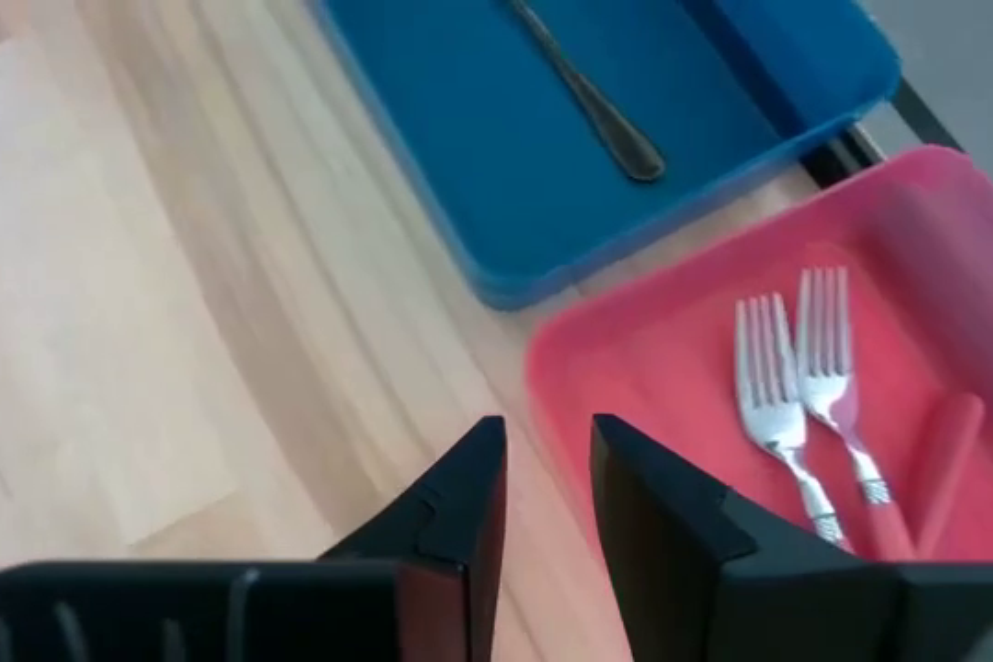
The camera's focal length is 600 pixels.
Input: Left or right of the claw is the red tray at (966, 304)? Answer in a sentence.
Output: It's right for the red tray at (966, 304).
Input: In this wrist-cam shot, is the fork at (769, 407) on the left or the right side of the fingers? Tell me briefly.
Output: From what I can see, right.
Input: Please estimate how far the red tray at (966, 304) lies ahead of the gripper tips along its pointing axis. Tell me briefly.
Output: 5.1 in forward.
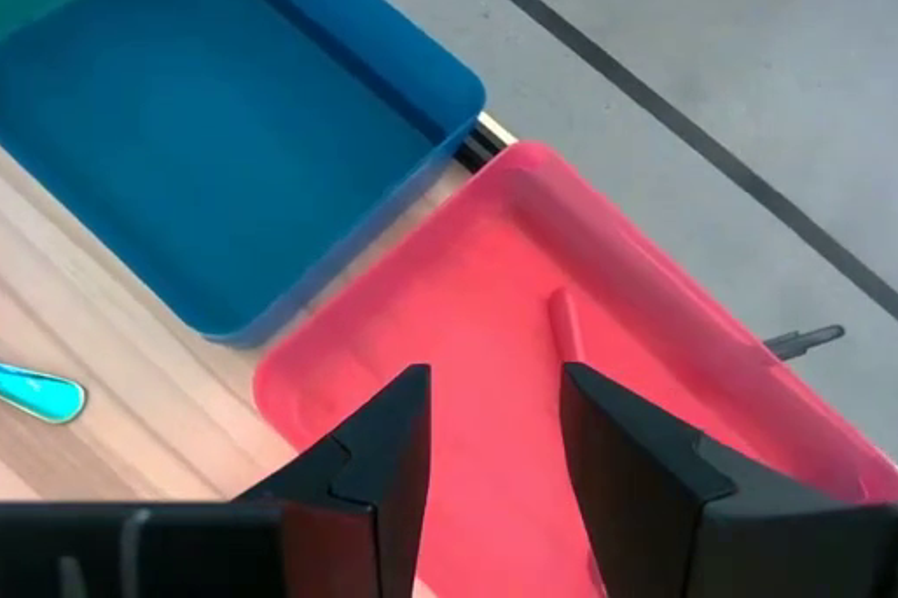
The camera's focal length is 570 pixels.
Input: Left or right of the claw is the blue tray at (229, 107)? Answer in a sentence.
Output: It's left for the blue tray at (229, 107).
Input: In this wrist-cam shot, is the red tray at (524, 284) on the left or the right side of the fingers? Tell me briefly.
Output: From what I can see, right.
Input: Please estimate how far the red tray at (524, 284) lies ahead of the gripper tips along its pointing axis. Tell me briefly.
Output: 8.3 in forward.
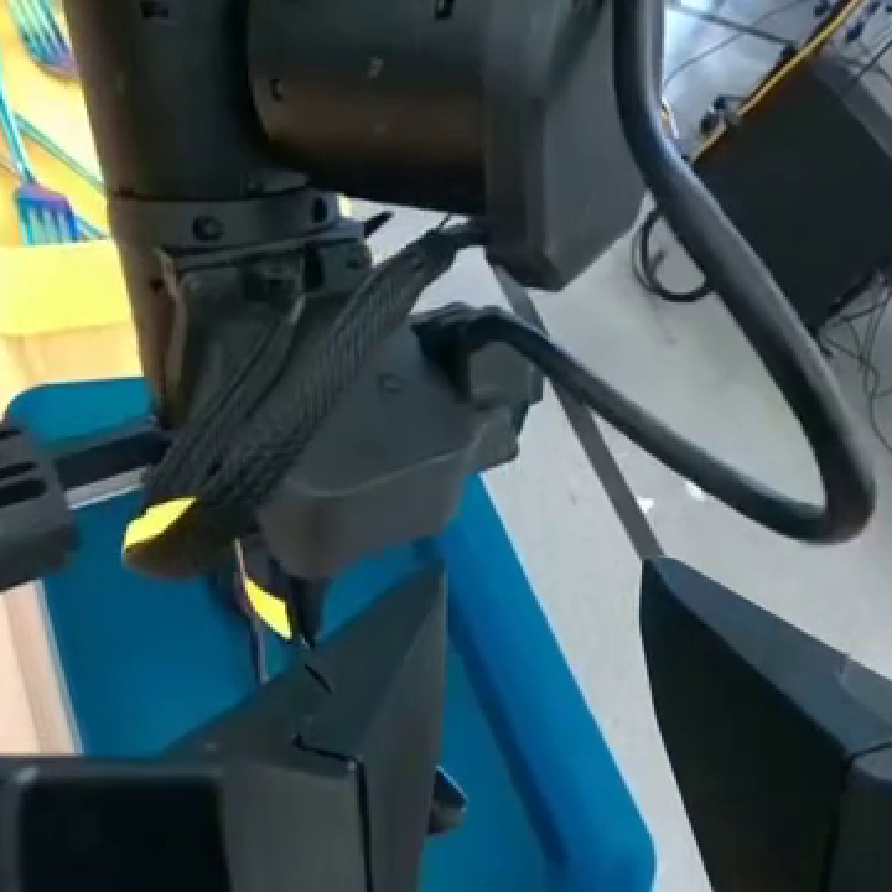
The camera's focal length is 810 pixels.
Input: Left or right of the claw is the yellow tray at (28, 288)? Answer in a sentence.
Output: It's left for the yellow tray at (28, 288).
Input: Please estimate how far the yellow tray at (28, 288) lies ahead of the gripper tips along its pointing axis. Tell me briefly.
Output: 9.8 in forward.
